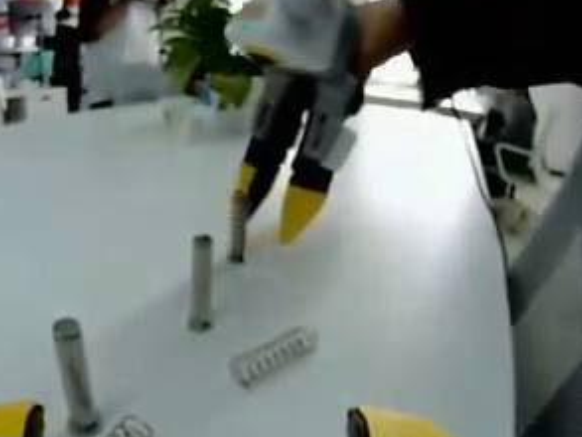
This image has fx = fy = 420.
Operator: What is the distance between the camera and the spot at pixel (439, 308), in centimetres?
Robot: About 29.6 cm
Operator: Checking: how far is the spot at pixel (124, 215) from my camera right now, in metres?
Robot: About 0.410 m
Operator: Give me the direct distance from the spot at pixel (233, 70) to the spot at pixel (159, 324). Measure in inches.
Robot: About 29.1 in
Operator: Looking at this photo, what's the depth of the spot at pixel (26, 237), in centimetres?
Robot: About 33.5 cm
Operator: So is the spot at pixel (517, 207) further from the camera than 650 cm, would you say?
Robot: No
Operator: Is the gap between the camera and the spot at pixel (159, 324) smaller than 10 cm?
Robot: No
